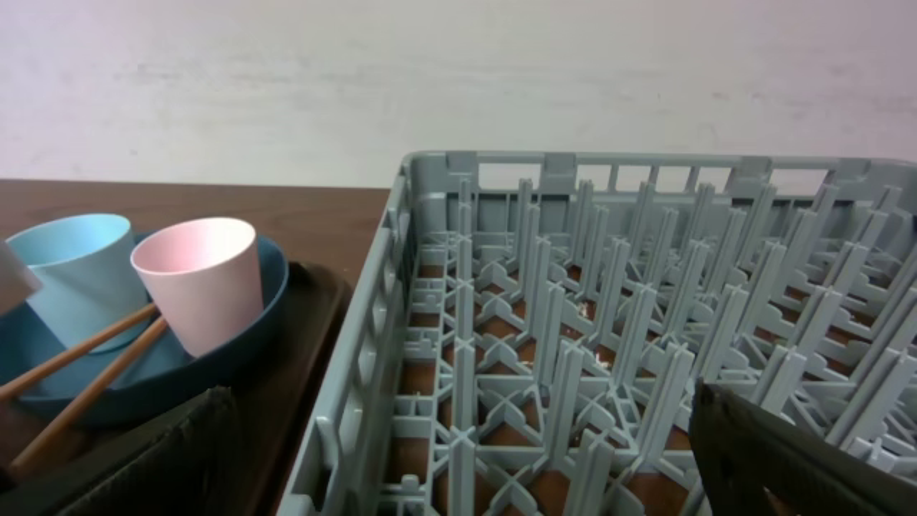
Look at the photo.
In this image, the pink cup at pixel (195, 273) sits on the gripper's left.
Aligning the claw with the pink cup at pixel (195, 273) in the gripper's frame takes 158 mm left and 55 mm down.
